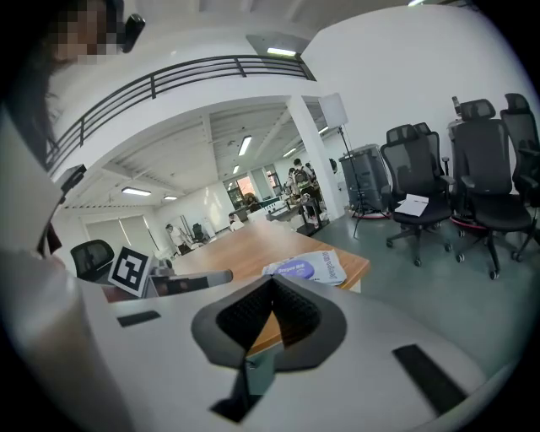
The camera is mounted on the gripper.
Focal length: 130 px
Q1. What depth does the camera see the pack near (309, 268) at?
A1. The camera is 0.9 feet from the pack near (309, 268).

Q2. What depth does the camera see point (285, 119) at?
A2. The camera is 9.2 feet from point (285, 119).

Q3. What depth does the camera see point (282, 240) at?
A3. The camera is 1.9 feet from point (282, 240).

Q4. What depth does the camera see point (201, 206) at?
A4. The camera is 15.4 feet from point (201, 206).

Q5. What depth does the camera see point (225, 112) at?
A5. The camera is 6.2 feet from point (225, 112).

